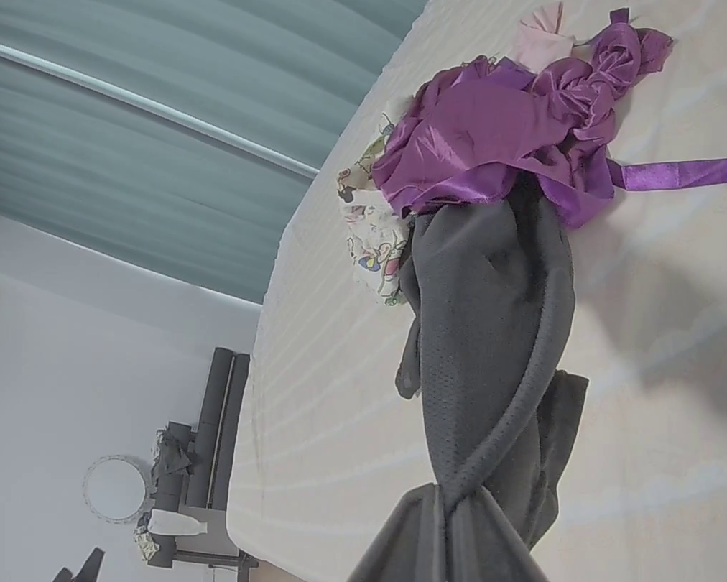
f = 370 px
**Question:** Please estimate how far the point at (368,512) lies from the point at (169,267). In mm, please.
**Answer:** 2966

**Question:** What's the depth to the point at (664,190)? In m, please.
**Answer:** 0.192

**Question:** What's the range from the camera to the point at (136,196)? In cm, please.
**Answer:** 227.2

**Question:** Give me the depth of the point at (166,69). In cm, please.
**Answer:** 156.4

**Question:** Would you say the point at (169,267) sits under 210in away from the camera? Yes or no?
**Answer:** yes

